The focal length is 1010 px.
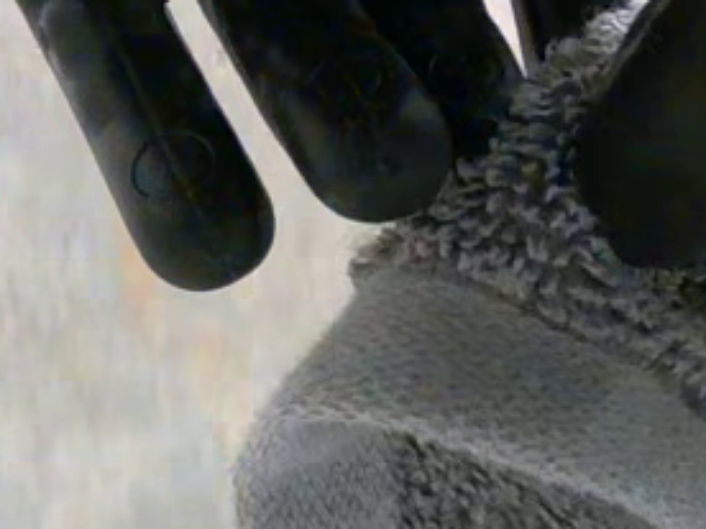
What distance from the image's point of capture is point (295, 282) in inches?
23.41

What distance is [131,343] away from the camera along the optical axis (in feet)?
1.908

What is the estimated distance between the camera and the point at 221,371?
57.9 centimetres

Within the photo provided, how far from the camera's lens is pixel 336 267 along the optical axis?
1.964 ft

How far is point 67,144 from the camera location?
609 millimetres

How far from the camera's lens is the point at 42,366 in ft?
1.893
